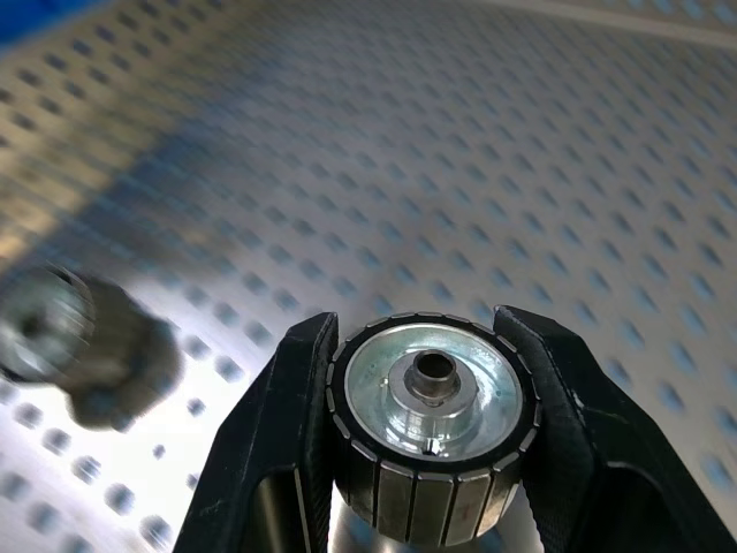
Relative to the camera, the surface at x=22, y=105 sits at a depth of 0.225 m.
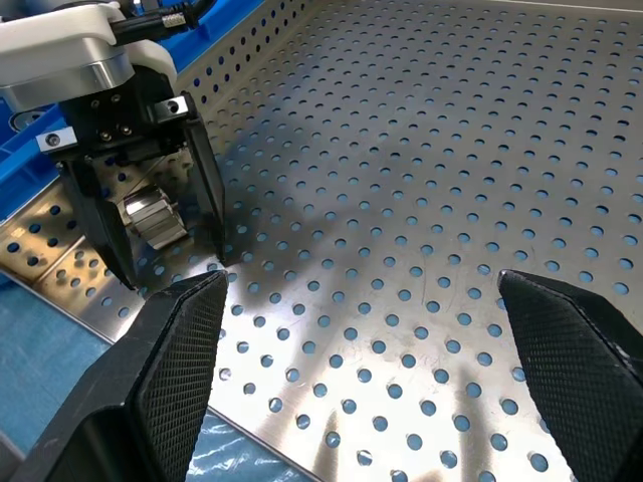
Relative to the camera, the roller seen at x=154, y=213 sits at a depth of 0.222 m.
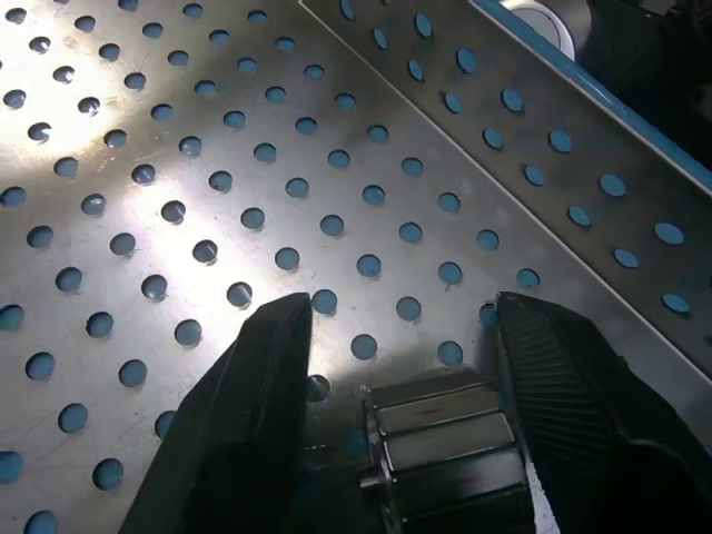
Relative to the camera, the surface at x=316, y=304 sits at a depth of 0.108 m.
